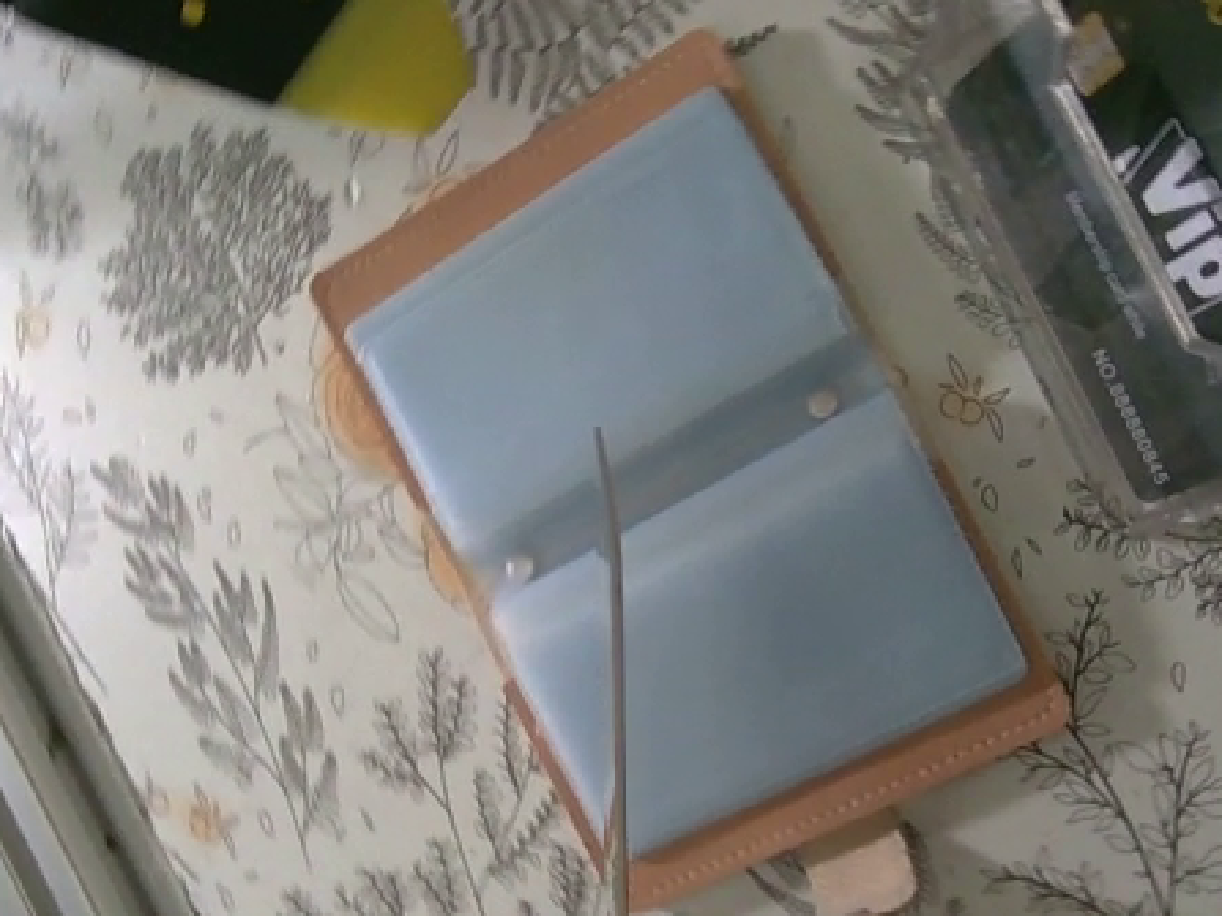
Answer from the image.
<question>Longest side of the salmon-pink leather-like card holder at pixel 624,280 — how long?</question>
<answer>15.8 cm.</answer>
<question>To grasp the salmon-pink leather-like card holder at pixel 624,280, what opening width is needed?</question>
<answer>9.9 cm.</answer>
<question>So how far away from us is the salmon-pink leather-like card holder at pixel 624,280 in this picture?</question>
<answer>22.0 cm.</answer>
